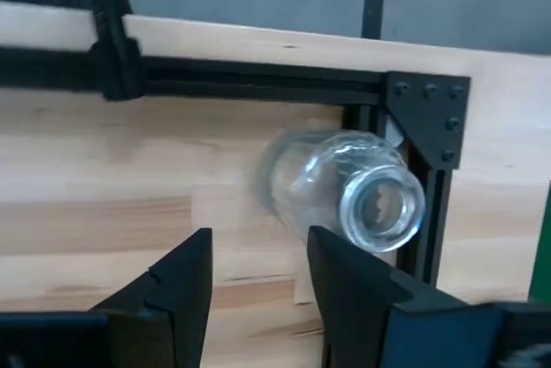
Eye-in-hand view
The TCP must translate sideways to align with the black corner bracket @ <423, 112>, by 11.4 cm to the right.
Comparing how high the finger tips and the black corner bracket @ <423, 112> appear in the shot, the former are lower.
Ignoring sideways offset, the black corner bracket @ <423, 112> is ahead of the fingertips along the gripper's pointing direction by 11.9 cm.
